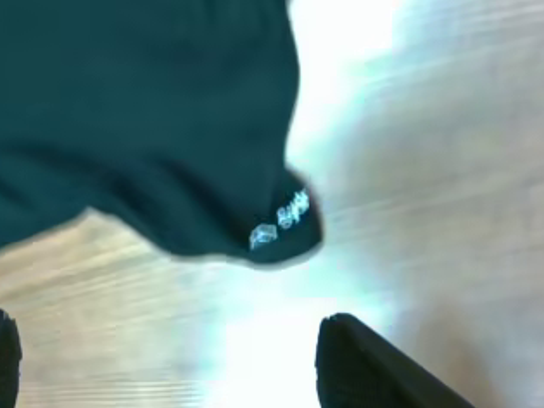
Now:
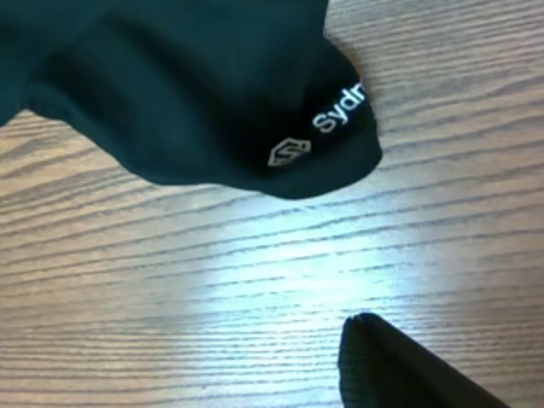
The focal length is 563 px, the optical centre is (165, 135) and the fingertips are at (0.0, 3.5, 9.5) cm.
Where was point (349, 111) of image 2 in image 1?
[301, 215]
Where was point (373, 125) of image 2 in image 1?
[318, 222]
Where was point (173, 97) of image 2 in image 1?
[190, 204]
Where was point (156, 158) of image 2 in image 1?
[179, 244]
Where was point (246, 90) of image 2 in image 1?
[236, 198]
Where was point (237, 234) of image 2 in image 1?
[232, 299]
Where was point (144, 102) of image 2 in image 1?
[170, 204]
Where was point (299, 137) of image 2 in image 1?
[268, 223]
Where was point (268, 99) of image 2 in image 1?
[250, 203]
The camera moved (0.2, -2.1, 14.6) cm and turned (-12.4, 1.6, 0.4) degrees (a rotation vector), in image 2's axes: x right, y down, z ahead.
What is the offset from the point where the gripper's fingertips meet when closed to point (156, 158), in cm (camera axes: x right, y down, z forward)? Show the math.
Same point in image 1: (179, 244)
Lens distortion: small
Without the rotation = (179, 244) rotated by (12.4, -1.6, -0.4) degrees = (163, 121)
Disparity in y = 121 - 158 = -37 px
Pixels from centre = 121 - 135 = -14 px
Depth = (focal length × move down - pixels from centre × move ahead) / disparity = (563 × (-2.1) - (-14) × 14.6) / (-37) = (-1182.3 - (-204.4)) / (-37) = -977.9 / (-37) = 26.4 cm
Right of the camera = (x - centre x) × depth / focal length = (156 - 165) × 26.4 / 563 = -0.4 cm
Down from the camera = (y - centre y) × depth / focal length = (158 - 135) × 26.4 / 563 = 1.1 cm
Offset = (right, down, depth) - fingertips = (-0.4, 1.1, 26.4) - (0.0, 3.5, 9.5) = (-0.4, -2.4, 16.9) cm
Between the fingers? no
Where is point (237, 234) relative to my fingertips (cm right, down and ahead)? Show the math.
Same point in image 1: (232, 299)
Lens distortion: small
Without the rotation = (232, 299) rotated by (12.4, -1.6, -0.4) degrees = (215, 172)
Disparity in y = 172 - 234 = -62 px
Pixels from centre = 172 - 135 = 37 px
Depth = (focal length × move down - pixels from centre × move ahead) / disparity = (563 × (-2.1) - 37 × 14.6) / (-62) = (-1182.3 - 540.2) / (-62) = -1722.5 / (-62) = 27.8 cm
Right of the camera = (x - centre x) × depth / focal length = (237 - 165) × 27.8 / 563 = 3.6 cm
Down from the camera = (y - centre y) × depth / focal length = (234 - 135) × 27.8 / 563 = 4.9 cm
Offset = (right, down, depth) - fingertips = (3.6, 4.9, 27.8) - (0.0, 3.5, 9.5) = (3.6, 1.4, 18.3) cm
Between the fingers? no
